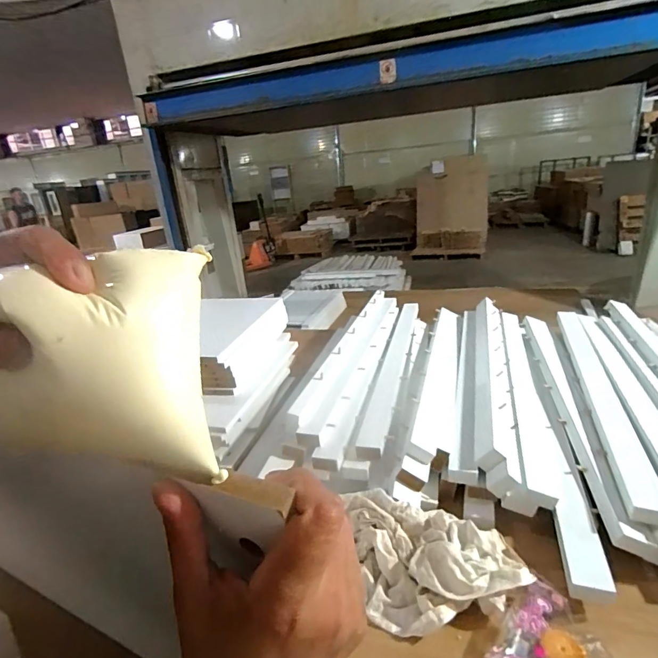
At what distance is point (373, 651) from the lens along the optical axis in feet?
1.602

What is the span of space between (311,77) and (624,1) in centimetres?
142.9

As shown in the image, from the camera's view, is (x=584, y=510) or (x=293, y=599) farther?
(x=584, y=510)

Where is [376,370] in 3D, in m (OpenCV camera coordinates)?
(0.115, 0.099, 0.981)

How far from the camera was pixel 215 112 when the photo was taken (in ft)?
7.689

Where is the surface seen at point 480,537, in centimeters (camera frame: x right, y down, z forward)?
(20.4, 28.0, 54.6)

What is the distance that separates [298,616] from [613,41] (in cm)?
236.1

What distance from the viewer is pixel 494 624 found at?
19.96 inches

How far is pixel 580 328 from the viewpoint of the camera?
3.687 feet

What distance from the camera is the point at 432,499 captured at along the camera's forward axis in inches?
26.66

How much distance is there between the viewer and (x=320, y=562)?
0.557ft

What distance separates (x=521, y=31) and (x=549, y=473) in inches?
81.51

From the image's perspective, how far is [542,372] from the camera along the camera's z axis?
947 millimetres

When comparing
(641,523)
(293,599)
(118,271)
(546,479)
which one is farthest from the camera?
(546,479)

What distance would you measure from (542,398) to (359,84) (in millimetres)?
1908

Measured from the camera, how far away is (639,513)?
0.551 metres

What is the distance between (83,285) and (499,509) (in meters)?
0.678

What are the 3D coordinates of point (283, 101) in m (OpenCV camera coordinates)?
(-0.251, -1.255, 2.246)

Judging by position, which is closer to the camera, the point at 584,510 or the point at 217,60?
the point at 584,510

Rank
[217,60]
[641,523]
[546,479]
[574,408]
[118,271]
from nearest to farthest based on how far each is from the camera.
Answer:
[118,271] → [641,523] → [546,479] → [574,408] → [217,60]

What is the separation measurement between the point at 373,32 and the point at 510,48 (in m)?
0.750

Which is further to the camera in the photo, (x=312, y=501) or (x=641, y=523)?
(x=641, y=523)

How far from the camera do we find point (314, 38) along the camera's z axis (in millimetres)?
2267
